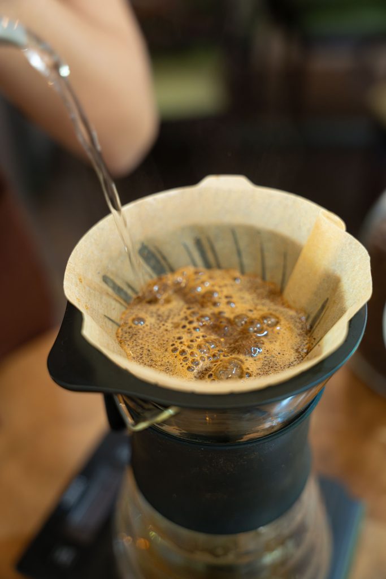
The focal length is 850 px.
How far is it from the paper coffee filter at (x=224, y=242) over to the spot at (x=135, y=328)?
5.3 centimetres.

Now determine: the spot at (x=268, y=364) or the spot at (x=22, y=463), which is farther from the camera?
The spot at (x=22, y=463).

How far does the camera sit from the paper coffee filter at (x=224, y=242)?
33.9 centimetres.

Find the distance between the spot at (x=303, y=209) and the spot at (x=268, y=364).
6.2 centimetres.

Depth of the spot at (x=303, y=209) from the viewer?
32.0 centimetres.

